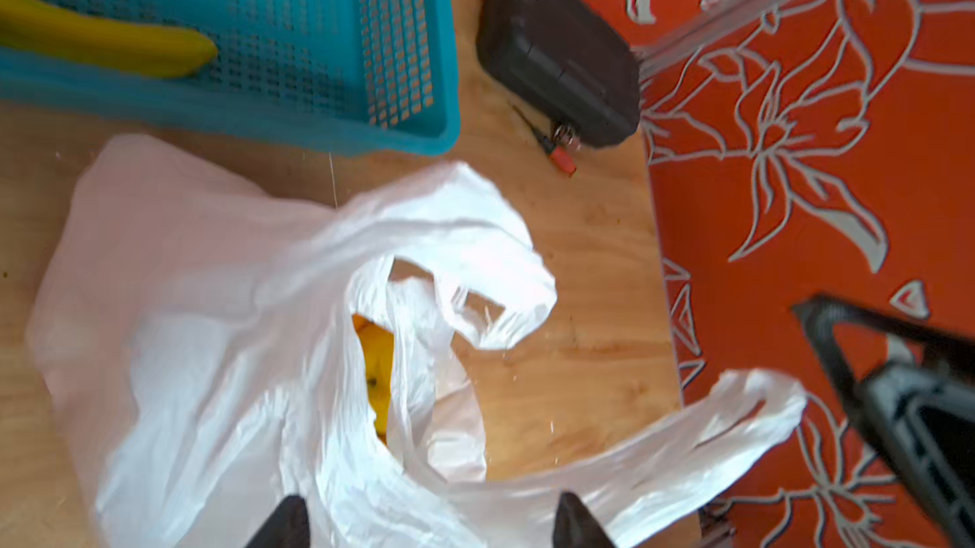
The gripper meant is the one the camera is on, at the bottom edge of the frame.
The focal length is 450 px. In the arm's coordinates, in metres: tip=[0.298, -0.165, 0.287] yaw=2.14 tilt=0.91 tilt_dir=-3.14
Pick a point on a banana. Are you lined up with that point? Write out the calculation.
Banana: pixel (12, 18)
Spot straight below the gripper: (197, 434)
Gap right in the picture ~ -0.132 m
Gap up in the picture ~ 0.223 m
Picture right, in the arm's axes = (cos(yaw), sin(yaw)) = (cos(2.14), sin(2.14)) = (-0.539, 0.842)
Picture up, in the arm's axes = (-sin(yaw), cos(yaw)) = (-0.842, -0.539)
Move = gap right * picture right + gap up * picture up = -0.132 * (-0.539, 0.842) + 0.223 * (-0.842, -0.539) = (-0.117, -0.231) m
New position = tip + move = (0.298, -0.165) + (-0.117, -0.231) = (0.181, -0.396) m
Length of the move = sqrt((-0.117)**2 + (-0.231)**2) = 0.259 m
Lined up (within 0.02 m)? 0.259 >= 0.02, so no
